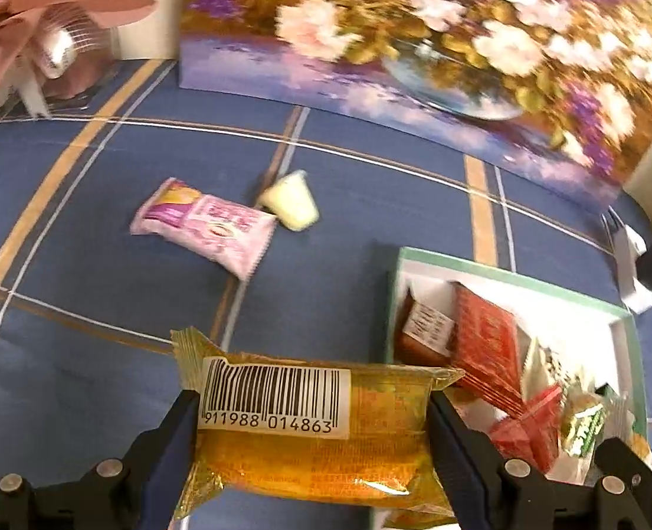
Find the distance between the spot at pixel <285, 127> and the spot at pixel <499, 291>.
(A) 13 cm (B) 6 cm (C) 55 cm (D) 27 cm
(D)

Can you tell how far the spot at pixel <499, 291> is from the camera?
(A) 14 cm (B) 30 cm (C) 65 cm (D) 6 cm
(B)

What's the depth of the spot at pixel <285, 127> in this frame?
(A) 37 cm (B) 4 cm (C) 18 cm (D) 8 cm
(A)

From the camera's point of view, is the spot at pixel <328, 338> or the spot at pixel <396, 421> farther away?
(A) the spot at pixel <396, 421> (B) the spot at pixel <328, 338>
(B)

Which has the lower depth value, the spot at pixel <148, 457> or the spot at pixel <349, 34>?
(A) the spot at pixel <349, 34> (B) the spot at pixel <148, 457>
(B)

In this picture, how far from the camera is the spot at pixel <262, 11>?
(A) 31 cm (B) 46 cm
(A)

